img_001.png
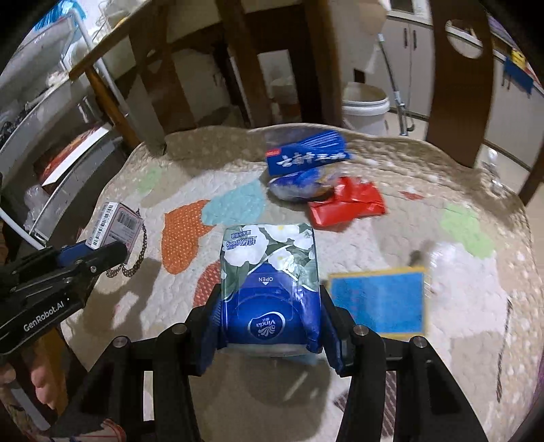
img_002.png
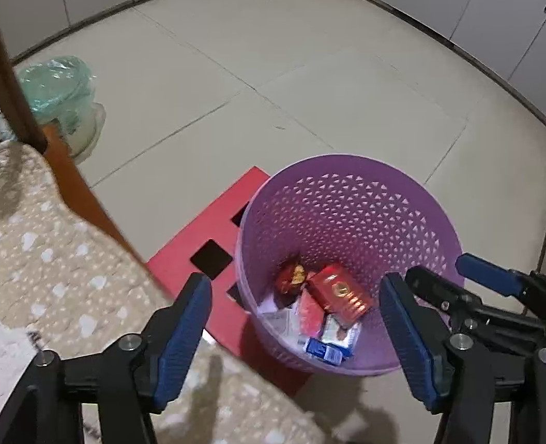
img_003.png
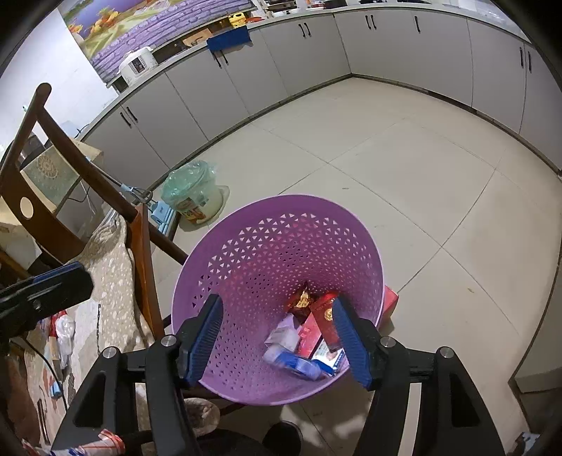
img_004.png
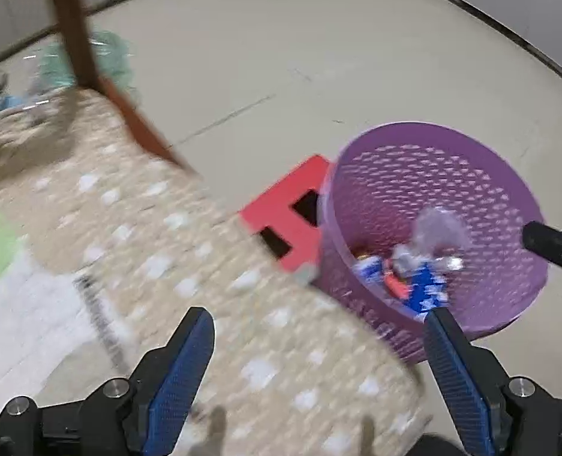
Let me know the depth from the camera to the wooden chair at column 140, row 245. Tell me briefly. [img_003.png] Roughly 0.301 meters.
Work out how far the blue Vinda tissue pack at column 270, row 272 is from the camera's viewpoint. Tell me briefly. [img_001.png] About 0.100 meters.
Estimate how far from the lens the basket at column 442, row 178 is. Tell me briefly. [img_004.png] Looks like 0.380 meters.
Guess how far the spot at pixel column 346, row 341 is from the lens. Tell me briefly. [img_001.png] 0.068 meters from the camera.
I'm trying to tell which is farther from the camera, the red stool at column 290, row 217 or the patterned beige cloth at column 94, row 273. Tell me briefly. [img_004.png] The red stool.
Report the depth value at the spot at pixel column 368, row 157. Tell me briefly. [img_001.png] Around 0.250 meters.
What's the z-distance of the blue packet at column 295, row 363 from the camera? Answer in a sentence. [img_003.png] The camera is 0.294 meters from the blue packet at column 295, row 363.
